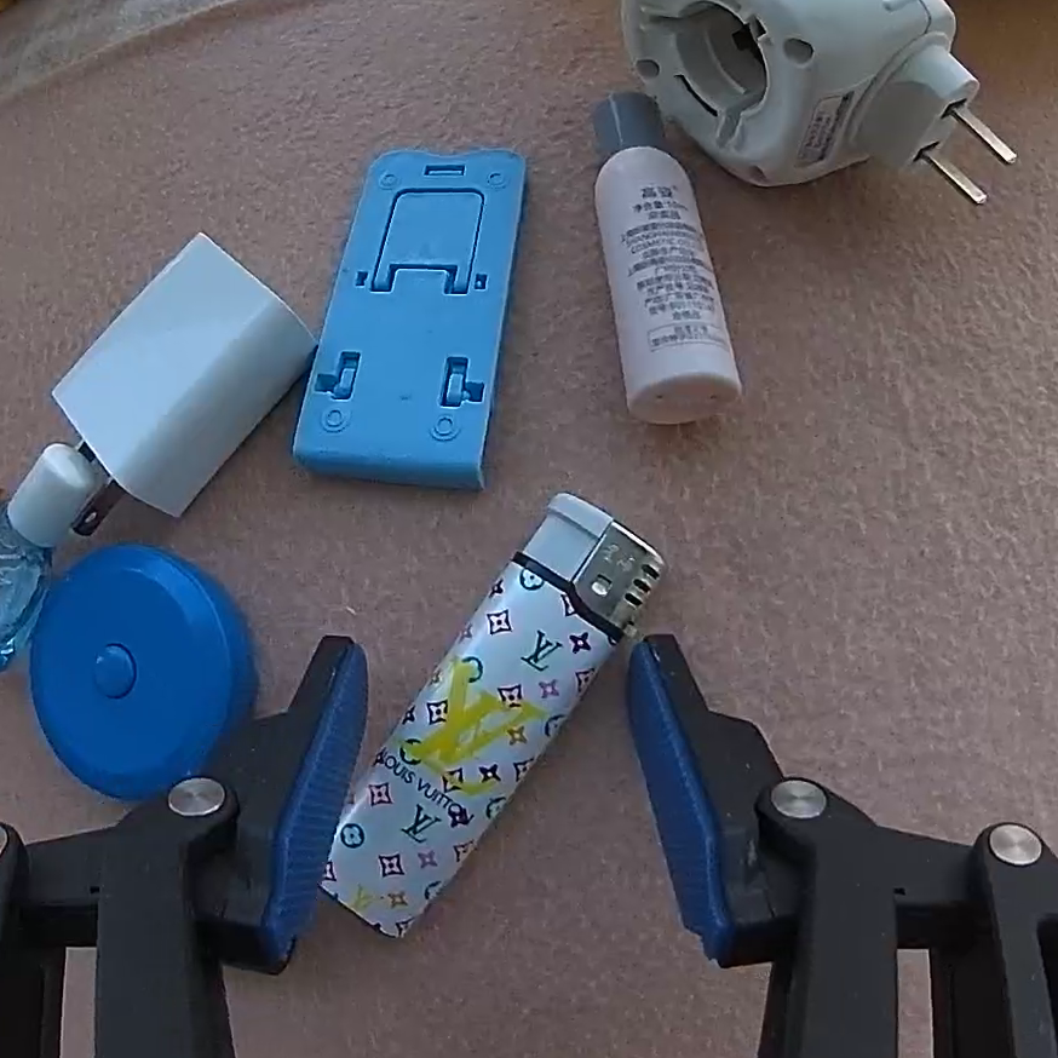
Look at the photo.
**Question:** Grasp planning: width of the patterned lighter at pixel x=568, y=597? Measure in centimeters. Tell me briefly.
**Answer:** 2.2 cm

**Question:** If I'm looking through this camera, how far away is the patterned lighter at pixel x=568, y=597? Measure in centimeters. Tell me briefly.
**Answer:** About 12.0 cm from the camera.

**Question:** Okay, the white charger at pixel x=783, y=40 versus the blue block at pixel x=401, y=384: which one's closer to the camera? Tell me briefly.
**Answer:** I'd say the white charger.

